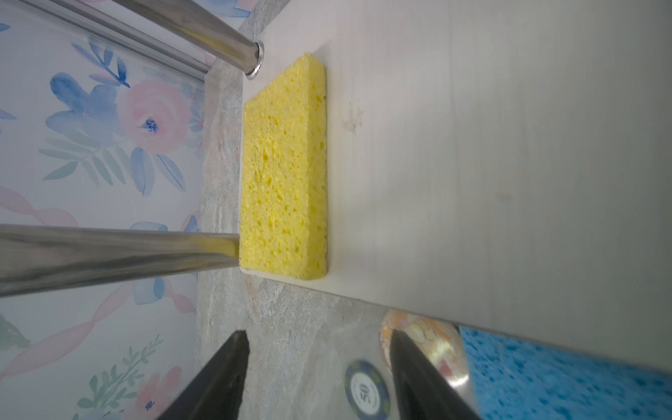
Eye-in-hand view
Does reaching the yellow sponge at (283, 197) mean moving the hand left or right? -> left
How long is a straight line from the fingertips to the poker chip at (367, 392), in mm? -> My estimate: 124mm.
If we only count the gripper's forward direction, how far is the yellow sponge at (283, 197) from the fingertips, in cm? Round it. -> The yellow sponge at (283, 197): 7cm.
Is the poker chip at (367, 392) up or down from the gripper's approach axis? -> It's down.
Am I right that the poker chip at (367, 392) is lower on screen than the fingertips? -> Yes.
